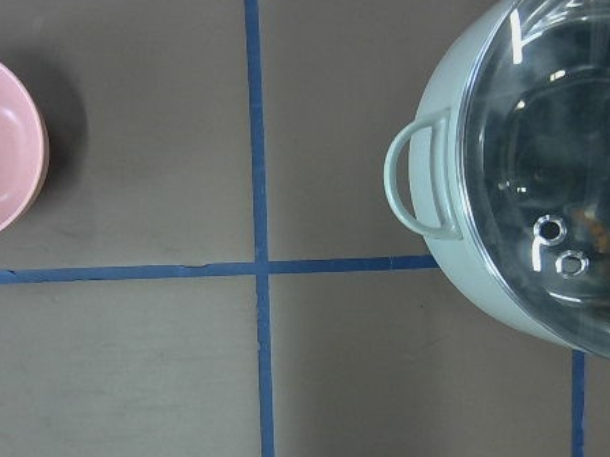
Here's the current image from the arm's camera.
- camera range to the surface at 204,355 (cm): 47.4
- less depth (the surface at 428,97 vs the surface at 2,29): surface at 428,97
- the surface at 19,178 range from camera (cm): 45.6
- the surface at 134,65 z distance from camera (cm): 46.9
- distance camera to the surface at 376,340 (cm): 47.7
